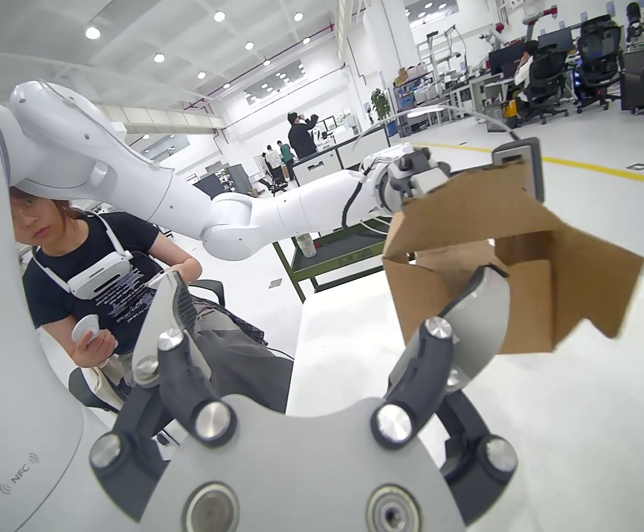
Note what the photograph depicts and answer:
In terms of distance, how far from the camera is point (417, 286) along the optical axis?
0.442 feet

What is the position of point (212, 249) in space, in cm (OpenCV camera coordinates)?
(-18.0, -1.6, 44.1)

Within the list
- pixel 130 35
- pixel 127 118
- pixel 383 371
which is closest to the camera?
pixel 383 371

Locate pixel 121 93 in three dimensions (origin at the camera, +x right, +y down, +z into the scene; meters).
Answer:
(-3.824, -3.361, 4.650)

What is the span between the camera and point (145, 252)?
79.5 centimetres

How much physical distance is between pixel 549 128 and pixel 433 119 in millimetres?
3003

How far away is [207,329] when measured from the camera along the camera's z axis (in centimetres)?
76.3

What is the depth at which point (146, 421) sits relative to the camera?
0.069 meters

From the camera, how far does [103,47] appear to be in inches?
142.67

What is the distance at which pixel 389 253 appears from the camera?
0.423ft

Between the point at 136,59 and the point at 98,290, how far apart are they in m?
5.757

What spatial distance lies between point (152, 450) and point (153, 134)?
6.663 metres

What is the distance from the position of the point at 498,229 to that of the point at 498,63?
191.58 inches

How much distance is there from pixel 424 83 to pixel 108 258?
20.598ft

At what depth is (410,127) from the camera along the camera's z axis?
211.02 inches

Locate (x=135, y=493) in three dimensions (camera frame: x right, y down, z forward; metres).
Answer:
(-0.041, 0.056, 0.053)

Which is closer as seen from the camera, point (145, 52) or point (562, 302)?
point (562, 302)

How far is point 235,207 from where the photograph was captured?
43.7 centimetres

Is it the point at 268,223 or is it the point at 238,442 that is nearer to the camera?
the point at 238,442

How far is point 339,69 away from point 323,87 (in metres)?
0.546

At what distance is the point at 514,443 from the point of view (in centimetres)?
23.8

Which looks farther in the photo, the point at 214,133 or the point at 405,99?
the point at 214,133

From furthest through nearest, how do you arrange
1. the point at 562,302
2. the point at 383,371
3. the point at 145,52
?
the point at 145,52 → the point at 383,371 → the point at 562,302
